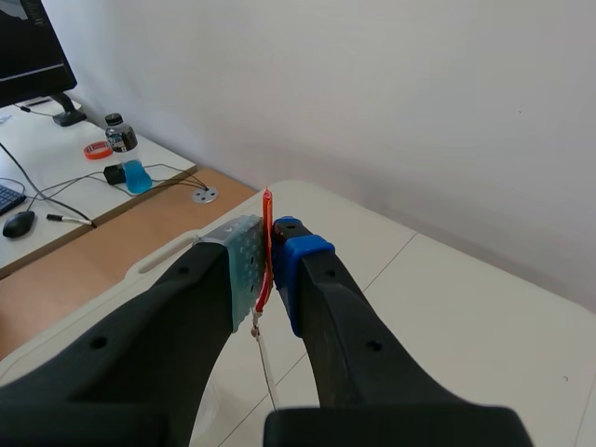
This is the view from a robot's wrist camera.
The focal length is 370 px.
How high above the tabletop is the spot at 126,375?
approximately 0.329m
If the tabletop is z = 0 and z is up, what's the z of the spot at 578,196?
approximately 0.064m
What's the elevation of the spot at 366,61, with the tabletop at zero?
approximately 0.185m
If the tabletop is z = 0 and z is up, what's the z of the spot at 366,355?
approximately 0.329m
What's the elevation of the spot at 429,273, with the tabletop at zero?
approximately 0.000m
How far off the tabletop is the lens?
approximately 0.388m
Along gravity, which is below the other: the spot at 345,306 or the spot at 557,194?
the spot at 557,194
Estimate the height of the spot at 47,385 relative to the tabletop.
approximately 0.336m
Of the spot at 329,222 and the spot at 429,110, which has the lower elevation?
the spot at 329,222
